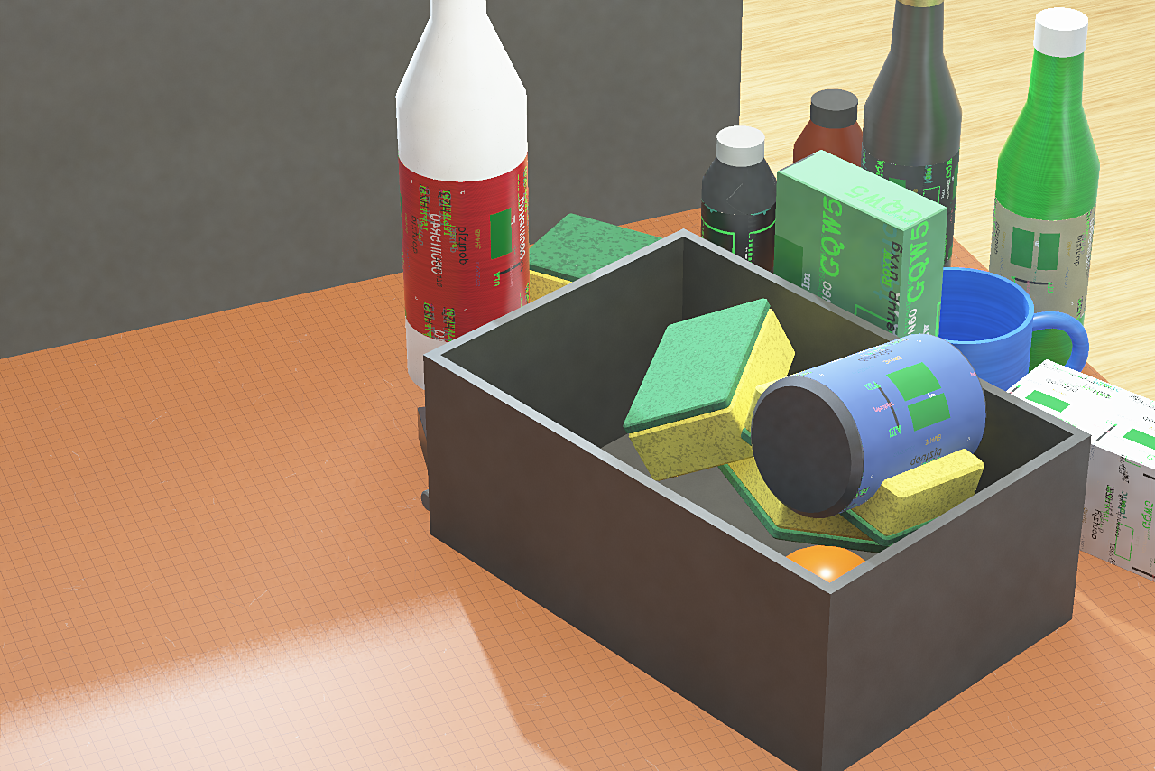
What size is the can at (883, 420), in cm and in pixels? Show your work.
Actual span ≈ 12.6 cm
Edges: (756, 464), (980, 387)
Apparent span = √((980 - 756)² + (464 - 387)²) = 237 px
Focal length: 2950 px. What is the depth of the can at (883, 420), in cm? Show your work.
Depth = focal length · actual span / apparent span = 2950 · 12.6 / 237 = 156.8 cm
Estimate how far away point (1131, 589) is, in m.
1.62
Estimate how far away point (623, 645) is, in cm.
156.6
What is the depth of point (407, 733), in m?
1.52
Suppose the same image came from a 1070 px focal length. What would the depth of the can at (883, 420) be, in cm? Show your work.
Depth = focal length · actual span / apparent span = 1070 · 12.6 / 237 = 56.9 cm
